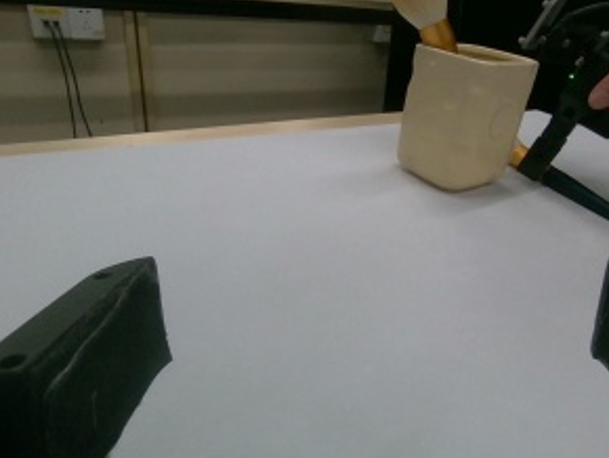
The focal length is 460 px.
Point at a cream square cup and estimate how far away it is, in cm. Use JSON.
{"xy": [469, 91], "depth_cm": 34.7}
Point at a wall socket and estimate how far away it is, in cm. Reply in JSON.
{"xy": [80, 19], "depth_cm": 122.0}
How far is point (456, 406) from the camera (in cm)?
20.2
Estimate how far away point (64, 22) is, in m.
1.20
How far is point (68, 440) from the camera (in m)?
0.06
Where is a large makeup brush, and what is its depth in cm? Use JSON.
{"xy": [435, 36], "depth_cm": 36.6}
